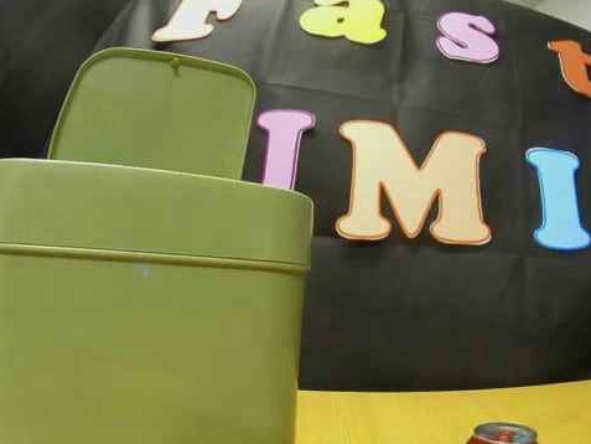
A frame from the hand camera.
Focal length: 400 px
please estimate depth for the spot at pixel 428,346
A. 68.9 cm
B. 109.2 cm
A. 68.9 cm
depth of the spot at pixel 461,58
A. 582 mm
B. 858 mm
B. 858 mm
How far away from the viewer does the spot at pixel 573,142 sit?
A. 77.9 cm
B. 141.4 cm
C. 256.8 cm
A. 77.9 cm
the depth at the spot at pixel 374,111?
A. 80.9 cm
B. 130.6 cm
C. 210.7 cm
A. 80.9 cm
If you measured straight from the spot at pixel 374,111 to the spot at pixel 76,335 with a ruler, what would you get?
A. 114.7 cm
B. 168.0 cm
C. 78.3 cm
C. 78.3 cm
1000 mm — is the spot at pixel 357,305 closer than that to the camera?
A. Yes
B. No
A. Yes
